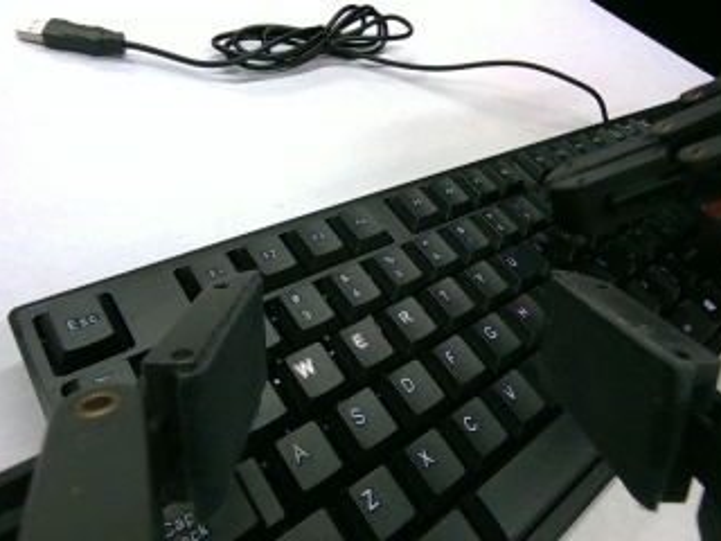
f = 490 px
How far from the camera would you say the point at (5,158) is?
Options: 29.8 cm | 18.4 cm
18.4 cm
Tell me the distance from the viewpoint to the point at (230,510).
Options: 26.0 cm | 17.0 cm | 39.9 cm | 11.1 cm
11.1 cm
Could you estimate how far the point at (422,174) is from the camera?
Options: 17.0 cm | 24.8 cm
24.8 cm
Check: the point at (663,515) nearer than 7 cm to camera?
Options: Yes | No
No
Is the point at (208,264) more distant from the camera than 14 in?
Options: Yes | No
No
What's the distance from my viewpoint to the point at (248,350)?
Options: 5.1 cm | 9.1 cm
9.1 cm
